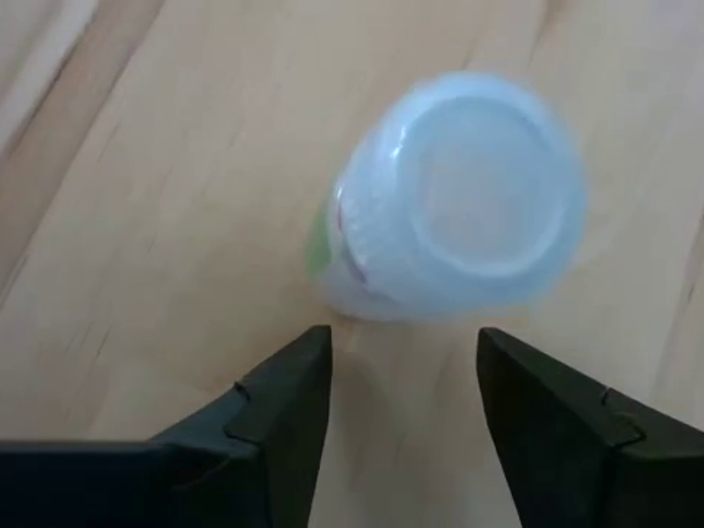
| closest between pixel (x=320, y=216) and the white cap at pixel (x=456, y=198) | white cap at pixel (x=456, y=198) |
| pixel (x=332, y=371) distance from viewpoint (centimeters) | 10.5 |
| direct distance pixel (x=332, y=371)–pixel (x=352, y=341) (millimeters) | 14 |
